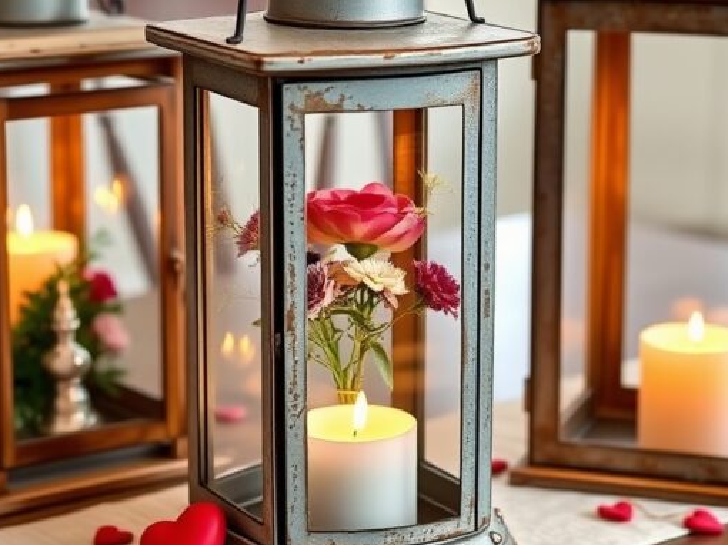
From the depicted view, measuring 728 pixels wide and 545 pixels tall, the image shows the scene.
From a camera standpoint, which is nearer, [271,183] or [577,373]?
[271,183]

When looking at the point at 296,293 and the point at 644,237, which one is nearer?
the point at 296,293

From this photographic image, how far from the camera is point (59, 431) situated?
149 cm

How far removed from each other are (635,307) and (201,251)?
0.61 meters

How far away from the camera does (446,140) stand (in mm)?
1197

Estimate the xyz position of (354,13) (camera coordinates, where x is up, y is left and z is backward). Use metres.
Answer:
(0.17, 0.01, -1.17)

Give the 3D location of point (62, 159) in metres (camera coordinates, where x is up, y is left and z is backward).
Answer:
(0.09, 0.25, -1.52)

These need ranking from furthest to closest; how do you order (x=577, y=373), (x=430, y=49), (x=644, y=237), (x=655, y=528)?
(x=644, y=237)
(x=577, y=373)
(x=655, y=528)
(x=430, y=49)

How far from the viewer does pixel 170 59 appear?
1.46m

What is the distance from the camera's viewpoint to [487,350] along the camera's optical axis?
4.10 feet

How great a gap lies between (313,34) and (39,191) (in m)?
0.43

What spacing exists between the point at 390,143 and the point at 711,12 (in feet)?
0.98

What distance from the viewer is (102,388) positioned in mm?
1581

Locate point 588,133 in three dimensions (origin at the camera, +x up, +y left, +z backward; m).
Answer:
(0.12, -0.19, -1.51)

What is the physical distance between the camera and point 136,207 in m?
2.06

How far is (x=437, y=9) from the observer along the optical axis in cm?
369

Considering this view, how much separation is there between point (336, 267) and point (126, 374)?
0.46 m

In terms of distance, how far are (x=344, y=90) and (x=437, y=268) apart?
0.53 ft

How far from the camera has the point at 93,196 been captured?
159cm

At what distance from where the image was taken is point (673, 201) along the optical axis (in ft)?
11.9

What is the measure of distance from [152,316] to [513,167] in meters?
0.46

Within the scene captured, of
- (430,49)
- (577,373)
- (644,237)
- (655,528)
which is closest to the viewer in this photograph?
(430,49)

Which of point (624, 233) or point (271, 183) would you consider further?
point (624, 233)
